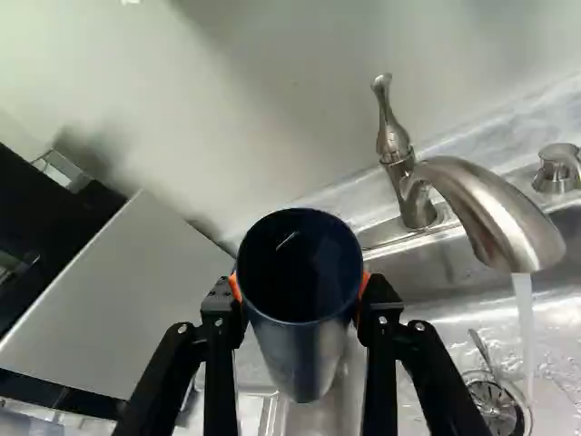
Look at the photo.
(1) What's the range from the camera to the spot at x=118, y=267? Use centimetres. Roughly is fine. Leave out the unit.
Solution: 38
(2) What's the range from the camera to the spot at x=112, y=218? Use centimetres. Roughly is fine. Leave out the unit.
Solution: 40
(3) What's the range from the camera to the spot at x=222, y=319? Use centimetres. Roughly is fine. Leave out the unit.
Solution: 12
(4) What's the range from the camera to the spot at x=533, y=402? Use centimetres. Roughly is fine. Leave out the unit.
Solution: 32
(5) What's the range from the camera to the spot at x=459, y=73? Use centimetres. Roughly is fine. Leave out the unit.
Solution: 33
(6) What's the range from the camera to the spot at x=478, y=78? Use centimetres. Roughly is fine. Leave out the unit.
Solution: 33
